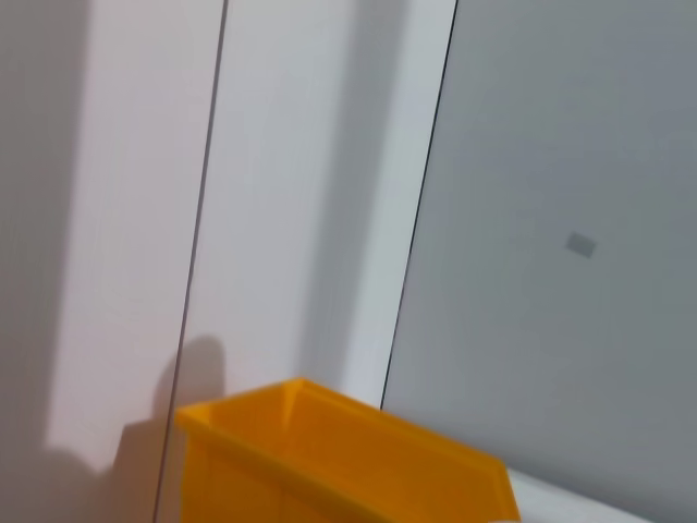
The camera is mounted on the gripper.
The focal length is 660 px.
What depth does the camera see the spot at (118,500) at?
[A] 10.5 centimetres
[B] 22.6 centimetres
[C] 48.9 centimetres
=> [C]
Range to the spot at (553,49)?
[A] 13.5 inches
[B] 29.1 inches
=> [B]
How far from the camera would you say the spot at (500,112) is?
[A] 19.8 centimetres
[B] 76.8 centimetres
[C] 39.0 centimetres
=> [B]
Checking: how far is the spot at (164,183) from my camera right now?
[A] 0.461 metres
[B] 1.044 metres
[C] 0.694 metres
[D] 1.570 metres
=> [A]
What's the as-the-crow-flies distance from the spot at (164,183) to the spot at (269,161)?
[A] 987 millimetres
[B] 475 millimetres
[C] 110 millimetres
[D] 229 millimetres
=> [C]
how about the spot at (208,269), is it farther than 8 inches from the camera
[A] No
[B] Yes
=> [B]
